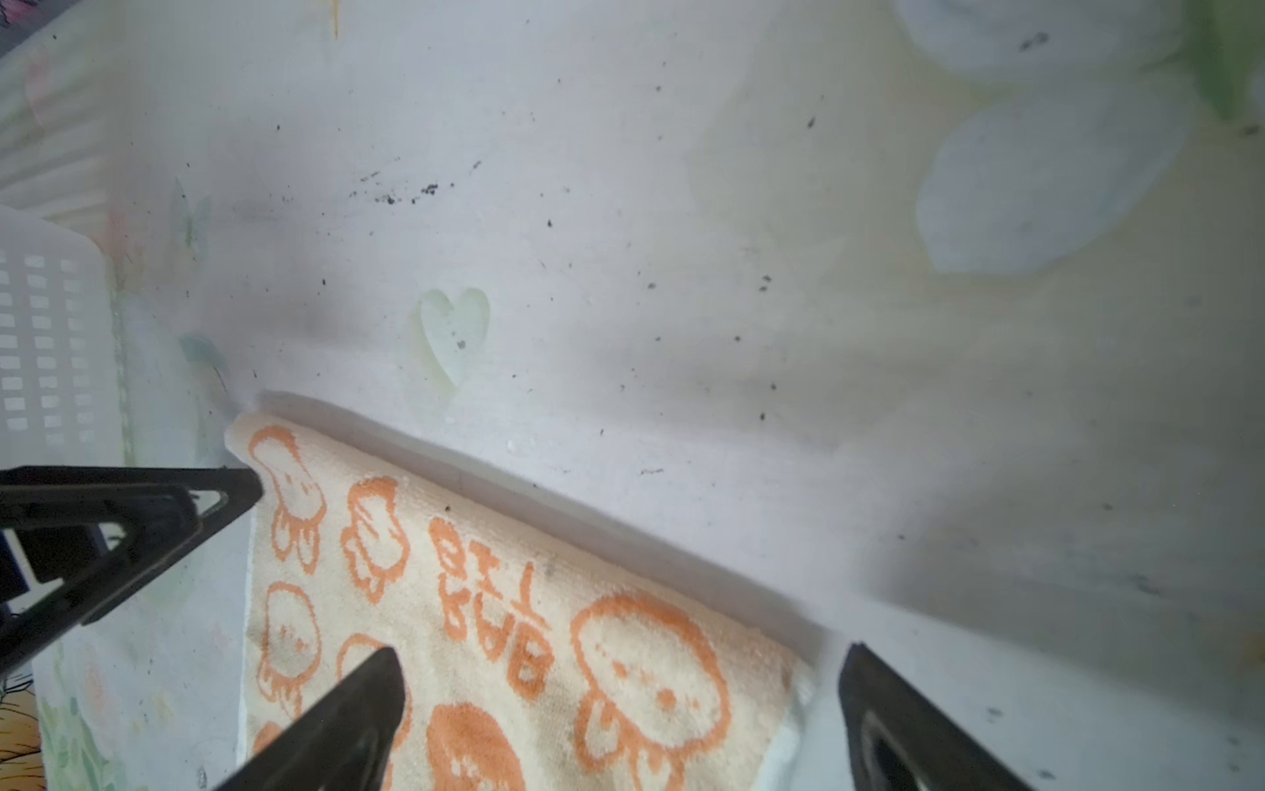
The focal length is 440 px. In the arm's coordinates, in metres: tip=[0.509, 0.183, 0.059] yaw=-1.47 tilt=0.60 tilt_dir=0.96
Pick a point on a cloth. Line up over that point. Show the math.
Cloth: pixel (512, 637)
Where the gripper would land: (674, 595)
Error right in the image ≈ -0.057 m
Error up in the image ≈ -0.024 m
Image right, in the arm's axes = (cos(yaw), sin(yaw)) = (cos(-1.47), sin(-1.47)) = (0.101, -0.995)
Image up, in the arm's axes = (-sin(yaw), cos(yaw)) = (0.995, 0.101)
Move = error right × image right + error up × image up = -0.057 × (0.101, -0.995) + (-0.024) × (0.995, 0.101) = (-0.030, 0.054) m
New position = tip + move = (0.509, 0.183) + (-0.030, 0.054) = (0.479, 0.237) m
Distance to move = √((-0.030)² + 0.054²) = 0.062 m
Lined up already (within 0.02 m)? 0.062 ≥ 0.02, so no
